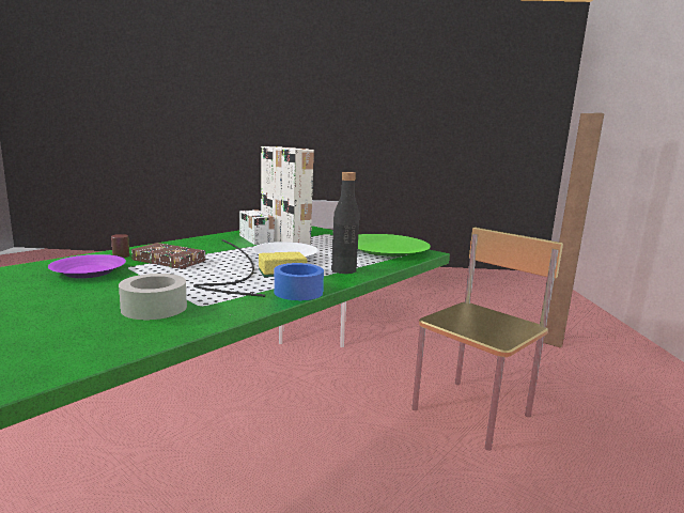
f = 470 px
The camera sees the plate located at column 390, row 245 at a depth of 1388 mm.
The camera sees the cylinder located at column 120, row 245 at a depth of 1117 mm.
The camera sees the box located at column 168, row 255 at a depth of 1064 mm.
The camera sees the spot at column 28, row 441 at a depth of 1854 mm.
